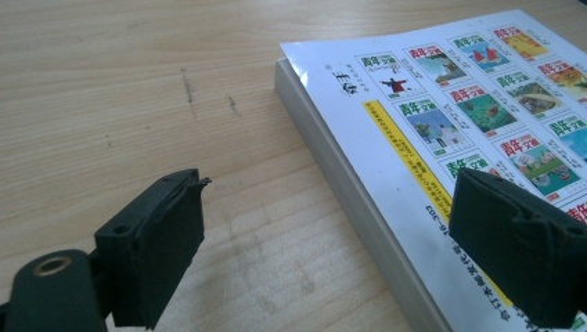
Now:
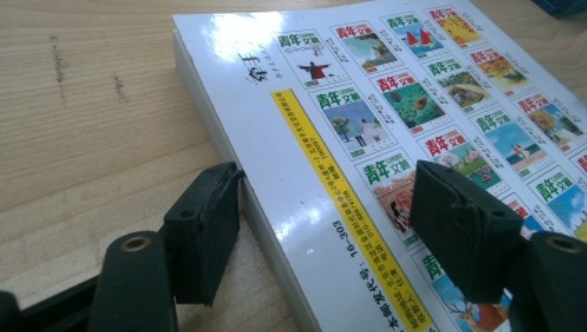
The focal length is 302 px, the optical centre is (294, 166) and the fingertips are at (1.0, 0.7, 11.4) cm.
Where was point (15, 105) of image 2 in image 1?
[163, 120]
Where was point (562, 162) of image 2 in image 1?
out of view
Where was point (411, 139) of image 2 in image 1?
[487, 142]
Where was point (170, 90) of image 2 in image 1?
[272, 106]
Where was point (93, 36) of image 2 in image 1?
[210, 67]
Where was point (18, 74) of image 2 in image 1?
[162, 97]
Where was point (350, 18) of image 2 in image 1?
[420, 41]
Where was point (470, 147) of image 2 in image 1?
[544, 149]
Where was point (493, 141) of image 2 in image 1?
[569, 144]
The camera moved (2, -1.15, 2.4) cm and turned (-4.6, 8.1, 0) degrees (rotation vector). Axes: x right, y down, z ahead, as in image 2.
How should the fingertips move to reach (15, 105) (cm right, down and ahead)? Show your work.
Match in image 1: (163, 120)
Lens distortion: small
Without the rotation = (163, 120) rotated by (4.6, -8.1, 0) degrees = (106, 90)
Shift in x = 106 - 15 = 91 px
Pixels from centre = 106 - 294 = -188 px
Depth = (focal length * move right - pixels from centre * move ahead) / shift = (302 * 2 - (-188) * 2.4) / 91 = (604 - (-451.2)) / 91 = 1055.2 / 91 = 11.6 cm
Right of the camera = (x - centre x) * depth / focal length = (15 - 294) * 11.6 / 302 = -10.7 cm
Down from the camera = (y - centre y) * depth / focal length = (105 - 166) * 11.6 / 302 = -2.3 cm
From the fingertips = (right, down, depth) - fingertips = (-10.7, -2.3, 11.6) - (1.0, 0.7, 11.4) = (-11.7, -3.0, 0.2) cm
Between the fingers? no
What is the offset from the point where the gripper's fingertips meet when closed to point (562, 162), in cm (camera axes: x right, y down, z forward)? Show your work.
Match in image 1: out of view, so can't triangulate
Depth ≈ 13.9 cm
Right of the camera ≈ 12.5 cm
Down from the camera ≈ -0.2 cm
From the fingertips = (right, down, depth) - fingertips = (12.5, -0.2, 13.9) - (1.0, 0.7, 11.4) = (11.5, -0.9, 2.5) cm
Between the fingers? no
